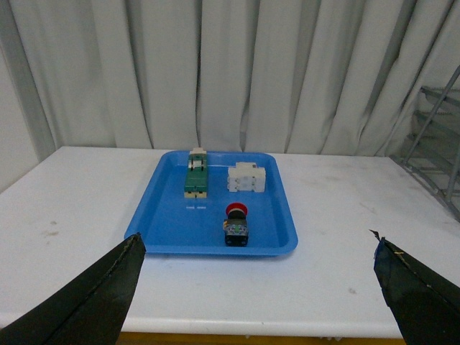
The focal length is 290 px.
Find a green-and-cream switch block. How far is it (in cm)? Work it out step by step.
Pixel: (195, 178)
Edge pixels: (187, 173), (207, 173)
Apparent size = 207 - 187 = 20 px
Physical size ≈ 4.2 cm
Distance from the camera = focal length · physical size / apparent size = 290 · 4.2 / 20 = 60.9 cm
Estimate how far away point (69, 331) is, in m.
0.062
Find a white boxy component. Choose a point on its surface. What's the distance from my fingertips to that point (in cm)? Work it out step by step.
Where the fingertips would meet: at (254, 237), depth ≈ 10.2 cm
White boxy component: at (246, 177), depth ≈ 57.9 cm
Ahead = object depth - fingertip depth = 57.9 - 10.2 = 47.7 cm
Right of the fingertips ≈ 2.4 cm
Down from the fingertips ≈ -2.0 cm
Distance = √(ahead² + right² + down²) = √(47.7² + 2.4² + (-2.0)²) = 47.8 cm
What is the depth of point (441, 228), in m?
0.512
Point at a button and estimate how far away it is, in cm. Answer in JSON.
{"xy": [237, 224], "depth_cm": 45.6}
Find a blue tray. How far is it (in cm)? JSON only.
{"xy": [172, 223], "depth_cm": 50.3}
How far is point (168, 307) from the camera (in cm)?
36.2
